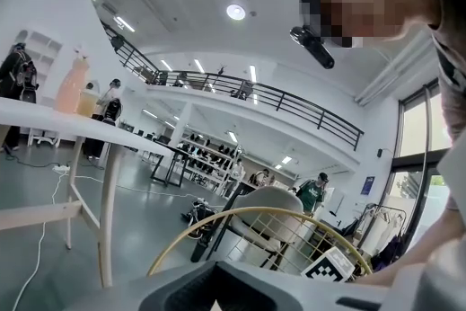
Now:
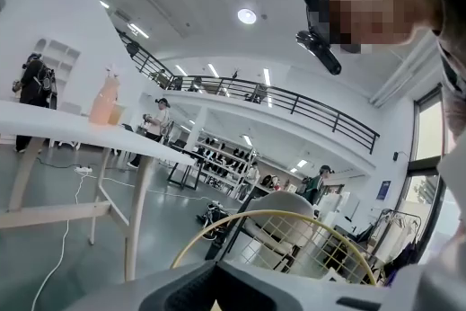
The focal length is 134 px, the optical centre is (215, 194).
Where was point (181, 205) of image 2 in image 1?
[166, 203]
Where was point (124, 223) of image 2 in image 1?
[95, 225]
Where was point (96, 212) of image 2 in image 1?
[67, 213]
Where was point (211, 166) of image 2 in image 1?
[196, 163]
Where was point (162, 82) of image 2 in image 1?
[146, 77]
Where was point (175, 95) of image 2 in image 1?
[159, 90]
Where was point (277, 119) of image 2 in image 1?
[263, 116]
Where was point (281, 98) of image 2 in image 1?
[267, 95]
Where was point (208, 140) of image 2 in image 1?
[193, 136]
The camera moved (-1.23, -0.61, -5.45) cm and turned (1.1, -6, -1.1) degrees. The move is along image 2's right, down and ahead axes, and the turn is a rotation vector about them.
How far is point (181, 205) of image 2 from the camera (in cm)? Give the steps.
Match in image 1: (166, 203)
Lens distortion: small
With the camera's turn undone = (166, 203) rotated by (-1.1, 6, 1.1) degrees = (181, 204)
Disparity in y = 204 - 205 = -1 px, too small to triangulate
Depth by eye ≈ 197.1 cm
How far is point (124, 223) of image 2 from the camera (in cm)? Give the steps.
Match in image 1: (95, 225)
Lens distortion: too large to triangulate
Depth by eye ≈ 42.3 cm
